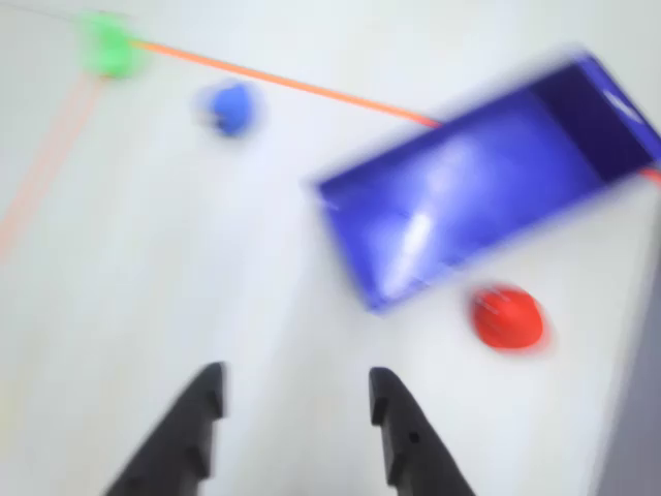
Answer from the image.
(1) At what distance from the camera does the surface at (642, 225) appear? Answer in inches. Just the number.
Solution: 12
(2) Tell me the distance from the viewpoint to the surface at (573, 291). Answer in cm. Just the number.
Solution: 29
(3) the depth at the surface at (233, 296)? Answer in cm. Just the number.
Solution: 34
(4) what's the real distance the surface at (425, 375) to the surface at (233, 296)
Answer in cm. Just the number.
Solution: 18
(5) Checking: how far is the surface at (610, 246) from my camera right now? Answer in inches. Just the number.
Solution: 12
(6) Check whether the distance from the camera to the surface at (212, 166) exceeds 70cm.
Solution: No.
